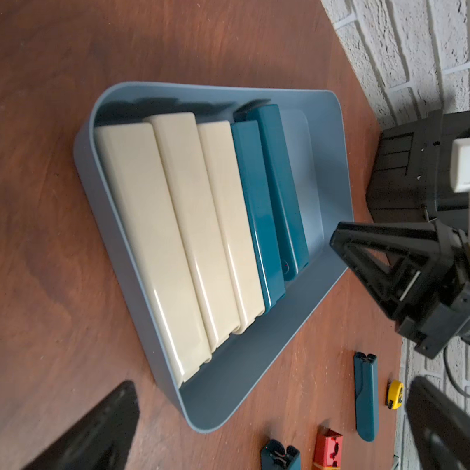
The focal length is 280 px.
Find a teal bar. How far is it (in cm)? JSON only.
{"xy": [245, 129], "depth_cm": 19.6}
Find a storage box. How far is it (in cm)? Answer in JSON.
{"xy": [209, 396], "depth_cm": 18.7}
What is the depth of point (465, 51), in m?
0.455
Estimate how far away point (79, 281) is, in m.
0.150
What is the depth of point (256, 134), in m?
0.208
